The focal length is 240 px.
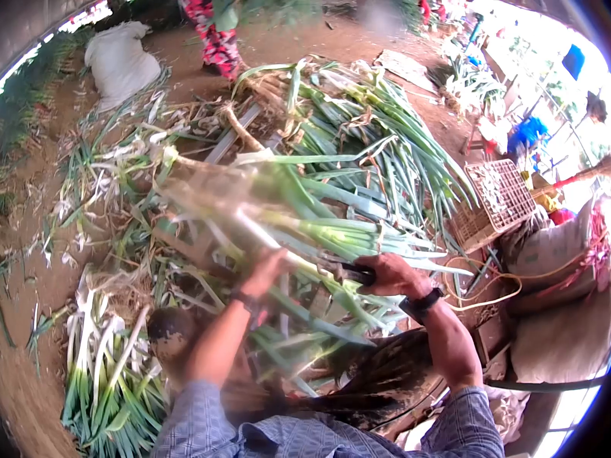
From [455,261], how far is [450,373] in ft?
2.601

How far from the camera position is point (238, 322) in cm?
41.1

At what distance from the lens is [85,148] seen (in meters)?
0.919

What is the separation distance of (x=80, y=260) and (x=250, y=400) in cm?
111.6

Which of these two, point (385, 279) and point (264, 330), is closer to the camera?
point (385, 279)

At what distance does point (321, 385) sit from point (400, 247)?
575 millimetres

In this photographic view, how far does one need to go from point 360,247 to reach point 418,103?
146.3cm

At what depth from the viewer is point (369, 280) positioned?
0.445 meters

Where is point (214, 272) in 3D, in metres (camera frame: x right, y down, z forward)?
(-0.247, 0.121, 0.601)

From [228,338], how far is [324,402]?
26.0 centimetres

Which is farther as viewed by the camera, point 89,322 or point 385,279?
point 89,322

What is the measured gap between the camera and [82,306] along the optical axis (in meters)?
0.559

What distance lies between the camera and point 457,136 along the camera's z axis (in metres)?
1.298

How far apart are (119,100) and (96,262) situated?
1.222 meters

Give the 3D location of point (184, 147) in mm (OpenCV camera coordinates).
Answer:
(-626, -423, 1051)

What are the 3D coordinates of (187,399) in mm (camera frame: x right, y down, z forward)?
(-152, 238, 227)

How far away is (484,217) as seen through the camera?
0.807m

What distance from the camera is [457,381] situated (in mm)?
276

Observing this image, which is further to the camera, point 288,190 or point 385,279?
point 288,190

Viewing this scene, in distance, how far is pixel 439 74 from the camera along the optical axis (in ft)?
5.444

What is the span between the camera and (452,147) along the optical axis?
3.984 ft
